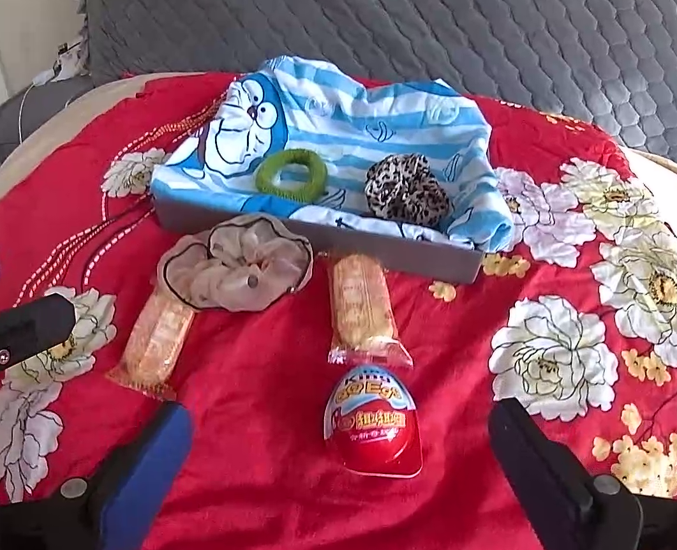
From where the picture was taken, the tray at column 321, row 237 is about 31.2 centimeters away.
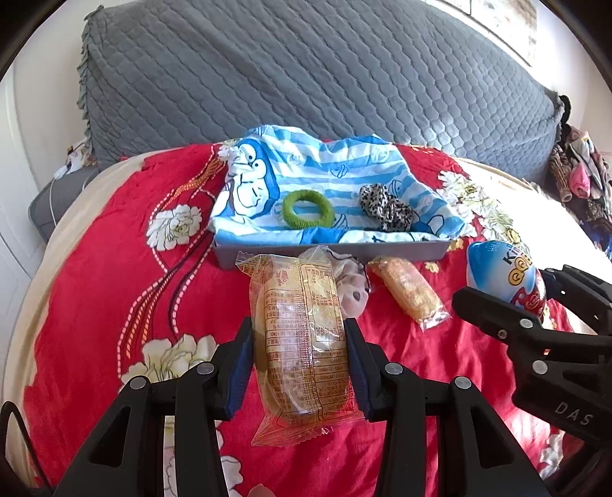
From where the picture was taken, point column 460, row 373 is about 18.4 centimeters away.
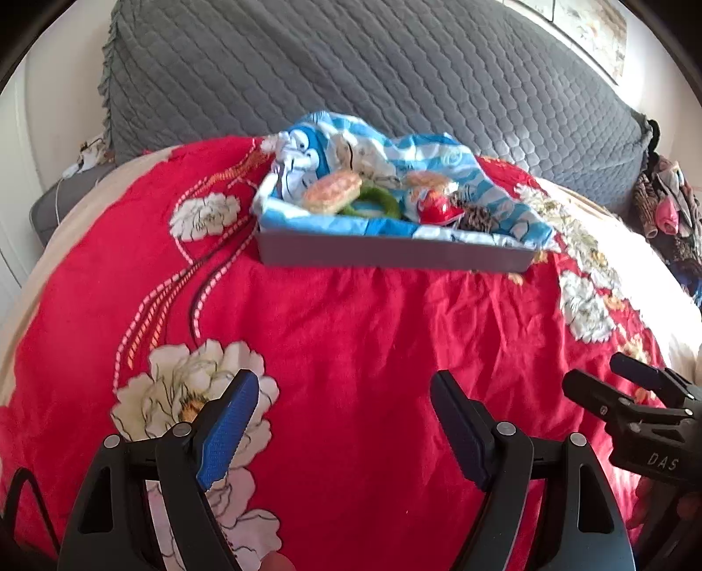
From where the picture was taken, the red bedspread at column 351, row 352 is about 19.6 centimeters away.
